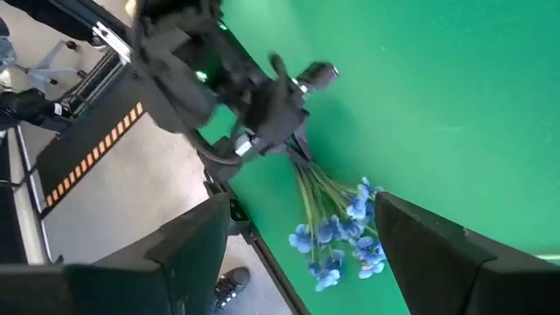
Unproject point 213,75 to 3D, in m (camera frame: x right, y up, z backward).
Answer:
(-0.058, 0.071, -0.253)

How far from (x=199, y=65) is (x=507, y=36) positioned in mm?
353

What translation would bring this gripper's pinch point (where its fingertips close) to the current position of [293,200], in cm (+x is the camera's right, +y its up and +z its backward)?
(1.0, -4.4, -28.5)

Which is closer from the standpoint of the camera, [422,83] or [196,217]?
[196,217]

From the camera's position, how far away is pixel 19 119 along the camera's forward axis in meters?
0.57

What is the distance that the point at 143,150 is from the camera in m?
1.75

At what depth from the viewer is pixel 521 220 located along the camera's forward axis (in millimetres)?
288

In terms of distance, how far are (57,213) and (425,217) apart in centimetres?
247.5

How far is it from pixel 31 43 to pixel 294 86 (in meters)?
2.96

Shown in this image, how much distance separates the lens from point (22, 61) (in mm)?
2243

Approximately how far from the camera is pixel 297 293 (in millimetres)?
363

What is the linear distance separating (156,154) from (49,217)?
1.03 meters

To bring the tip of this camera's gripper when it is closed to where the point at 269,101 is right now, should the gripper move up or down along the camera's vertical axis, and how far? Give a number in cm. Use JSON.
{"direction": "up", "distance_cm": 7.2}

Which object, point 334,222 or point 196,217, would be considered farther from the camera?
point 334,222

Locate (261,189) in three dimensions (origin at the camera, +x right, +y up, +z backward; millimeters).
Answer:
(-26, -50, -418)

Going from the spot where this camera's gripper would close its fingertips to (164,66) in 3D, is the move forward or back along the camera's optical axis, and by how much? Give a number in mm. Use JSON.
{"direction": "forward", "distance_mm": 109}

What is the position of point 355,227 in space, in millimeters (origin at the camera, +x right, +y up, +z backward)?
(91, -85, -336)

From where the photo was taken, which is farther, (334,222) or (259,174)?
(259,174)

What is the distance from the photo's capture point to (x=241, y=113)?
0.979ft

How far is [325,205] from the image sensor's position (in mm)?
362

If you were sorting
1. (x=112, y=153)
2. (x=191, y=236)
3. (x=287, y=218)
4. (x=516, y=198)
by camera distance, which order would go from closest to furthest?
(x=191, y=236), (x=516, y=198), (x=287, y=218), (x=112, y=153)

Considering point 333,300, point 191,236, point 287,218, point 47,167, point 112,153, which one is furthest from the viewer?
point 47,167

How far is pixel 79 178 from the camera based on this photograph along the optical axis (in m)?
1.95

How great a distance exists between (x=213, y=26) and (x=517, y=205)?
35.0 cm

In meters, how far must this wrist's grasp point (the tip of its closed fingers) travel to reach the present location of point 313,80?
0.23

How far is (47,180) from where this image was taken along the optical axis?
82.54 inches

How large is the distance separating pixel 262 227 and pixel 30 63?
279.4 cm
